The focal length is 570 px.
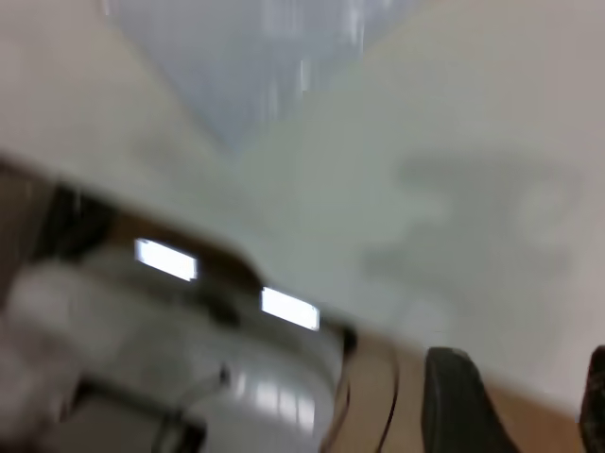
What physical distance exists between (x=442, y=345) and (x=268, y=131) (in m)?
0.24

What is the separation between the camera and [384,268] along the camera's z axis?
0.49 meters

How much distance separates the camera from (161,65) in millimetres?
506

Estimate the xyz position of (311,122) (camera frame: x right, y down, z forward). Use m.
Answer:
(0.012, -0.094, 0.492)

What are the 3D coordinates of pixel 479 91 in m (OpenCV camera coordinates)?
(0.148, -0.114, 0.470)

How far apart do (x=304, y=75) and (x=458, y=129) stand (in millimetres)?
135

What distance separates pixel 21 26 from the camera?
523 millimetres

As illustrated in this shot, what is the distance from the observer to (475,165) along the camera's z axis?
47.5 centimetres

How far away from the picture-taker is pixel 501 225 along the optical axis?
477 millimetres

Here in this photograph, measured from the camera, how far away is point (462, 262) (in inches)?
19.09

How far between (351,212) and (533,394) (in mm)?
217

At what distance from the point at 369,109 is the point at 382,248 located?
4.69 inches

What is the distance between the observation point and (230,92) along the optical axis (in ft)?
1.64

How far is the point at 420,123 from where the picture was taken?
479 millimetres
